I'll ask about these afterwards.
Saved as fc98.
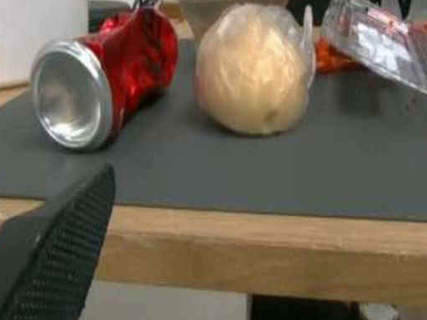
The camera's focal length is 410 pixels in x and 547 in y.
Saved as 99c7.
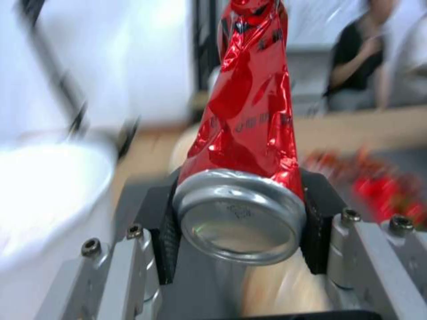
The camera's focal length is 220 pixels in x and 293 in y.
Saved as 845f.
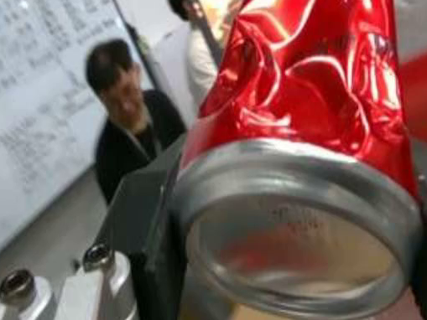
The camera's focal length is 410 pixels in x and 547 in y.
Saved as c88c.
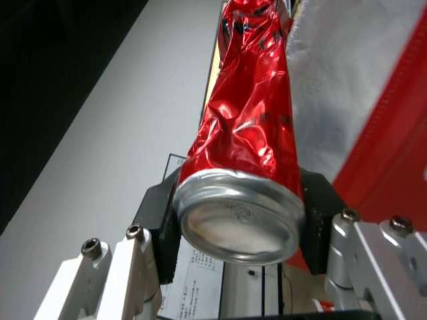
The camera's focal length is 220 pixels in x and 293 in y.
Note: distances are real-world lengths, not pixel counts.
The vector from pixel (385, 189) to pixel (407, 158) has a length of 1.8 cm.
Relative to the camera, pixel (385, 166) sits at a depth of 11.9 cm.
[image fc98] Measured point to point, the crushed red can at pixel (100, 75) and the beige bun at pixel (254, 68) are 9.5 cm apart.
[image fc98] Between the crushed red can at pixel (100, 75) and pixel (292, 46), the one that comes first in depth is the crushed red can at pixel (100, 75).
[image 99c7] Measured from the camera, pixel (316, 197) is 9.1 cm away.
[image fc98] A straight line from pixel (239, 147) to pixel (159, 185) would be 6.3 cm long.
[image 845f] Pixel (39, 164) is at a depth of 237.0 cm.
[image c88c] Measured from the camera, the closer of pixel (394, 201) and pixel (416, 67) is pixel (416, 67).
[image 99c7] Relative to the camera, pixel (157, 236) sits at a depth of 8.5 cm.
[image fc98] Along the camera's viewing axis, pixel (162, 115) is 32.0 cm out.
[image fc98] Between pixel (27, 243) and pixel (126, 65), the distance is 22.4 cm.
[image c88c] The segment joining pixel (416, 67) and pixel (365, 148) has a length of 3.9 cm.
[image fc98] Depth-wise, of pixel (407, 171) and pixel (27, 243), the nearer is pixel (27, 243).
